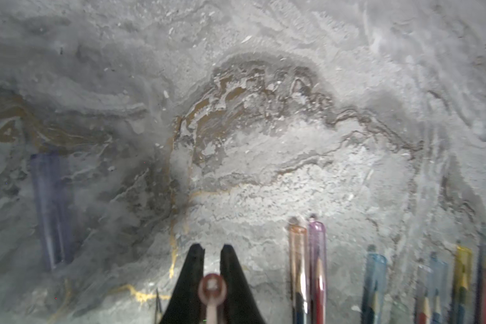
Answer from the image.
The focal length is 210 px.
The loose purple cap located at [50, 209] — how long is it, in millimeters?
Approx. 47 millimeters
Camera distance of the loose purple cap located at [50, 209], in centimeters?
Approx. 9.4 centimeters
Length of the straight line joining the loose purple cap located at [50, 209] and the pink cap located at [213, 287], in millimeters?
Approx. 77 millimeters
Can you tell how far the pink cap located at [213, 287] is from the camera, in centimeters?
Approx. 7.0 centimeters
